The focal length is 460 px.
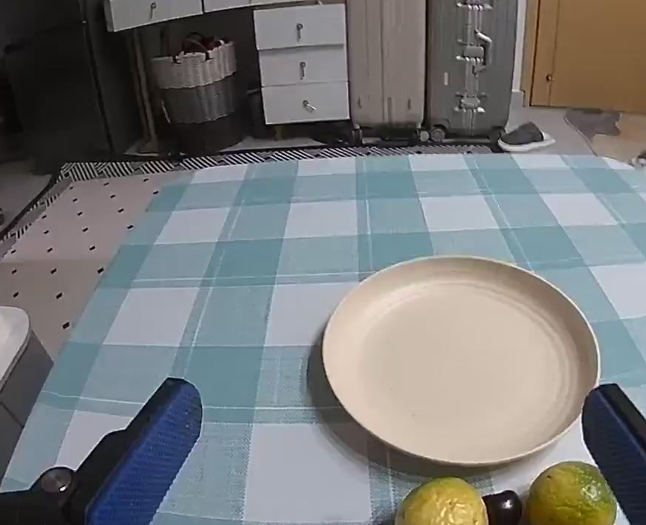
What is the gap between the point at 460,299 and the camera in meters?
0.365

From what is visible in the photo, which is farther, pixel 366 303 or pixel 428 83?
pixel 428 83

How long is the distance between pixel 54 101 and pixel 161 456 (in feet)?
6.964

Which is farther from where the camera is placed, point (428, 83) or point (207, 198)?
point (428, 83)

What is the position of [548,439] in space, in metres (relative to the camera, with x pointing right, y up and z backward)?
(0.133, -0.110, -0.238)

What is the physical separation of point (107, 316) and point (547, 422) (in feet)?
1.253

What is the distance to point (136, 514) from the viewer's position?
0.077m

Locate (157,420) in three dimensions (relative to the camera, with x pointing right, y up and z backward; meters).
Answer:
(-0.038, -0.035, -0.094)

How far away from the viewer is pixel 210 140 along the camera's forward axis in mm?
1807

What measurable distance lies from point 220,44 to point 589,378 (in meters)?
1.778

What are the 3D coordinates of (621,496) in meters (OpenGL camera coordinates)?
(0.063, -0.053, -0.075)

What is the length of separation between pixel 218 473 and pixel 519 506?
18.5 cm

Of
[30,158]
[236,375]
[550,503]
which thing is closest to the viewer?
[550,503]

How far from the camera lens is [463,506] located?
19.3 cm

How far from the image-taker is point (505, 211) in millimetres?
484

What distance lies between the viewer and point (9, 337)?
1.676ft

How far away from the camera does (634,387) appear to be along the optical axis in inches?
10.83

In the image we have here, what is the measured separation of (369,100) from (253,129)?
516 millimetres

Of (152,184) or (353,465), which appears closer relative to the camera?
(353,465)

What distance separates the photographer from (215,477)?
266 mm

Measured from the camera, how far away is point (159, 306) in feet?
1.336

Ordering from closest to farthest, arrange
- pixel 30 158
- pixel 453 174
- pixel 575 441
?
pixel 575 441
pixel 453 174
pixel 30 158

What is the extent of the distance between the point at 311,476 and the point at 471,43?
1.640 meters
